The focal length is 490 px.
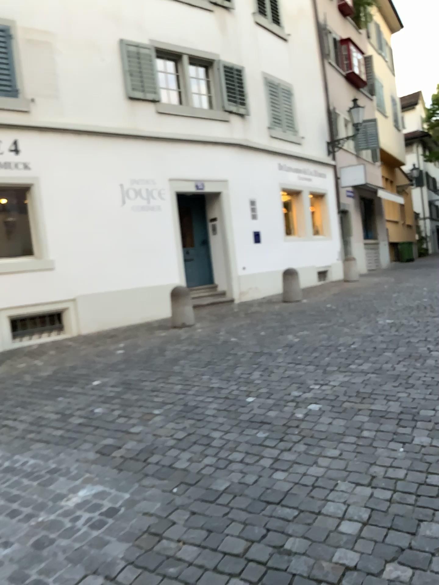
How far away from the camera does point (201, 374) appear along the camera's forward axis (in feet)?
15.9

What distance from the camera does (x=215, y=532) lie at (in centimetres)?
227

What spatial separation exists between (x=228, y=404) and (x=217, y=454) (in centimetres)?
89

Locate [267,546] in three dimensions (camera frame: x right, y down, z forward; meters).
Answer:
(0.21, 1.12, 2.13)

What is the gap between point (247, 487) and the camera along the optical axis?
8.66 ft

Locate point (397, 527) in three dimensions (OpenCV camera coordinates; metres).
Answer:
(0.79, 1.06, 2.16)

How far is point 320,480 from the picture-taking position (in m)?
2.63

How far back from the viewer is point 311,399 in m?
3.84

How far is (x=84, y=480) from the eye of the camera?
294 cm

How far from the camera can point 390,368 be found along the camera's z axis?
174 inches

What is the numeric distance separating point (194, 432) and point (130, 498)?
0.86m

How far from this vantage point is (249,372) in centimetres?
477

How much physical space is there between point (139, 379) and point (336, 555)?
3.15 meters

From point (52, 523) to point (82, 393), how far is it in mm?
2200

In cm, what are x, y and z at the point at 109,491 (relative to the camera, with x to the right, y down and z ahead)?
(-61, 115, 277)

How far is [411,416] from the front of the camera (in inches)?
131
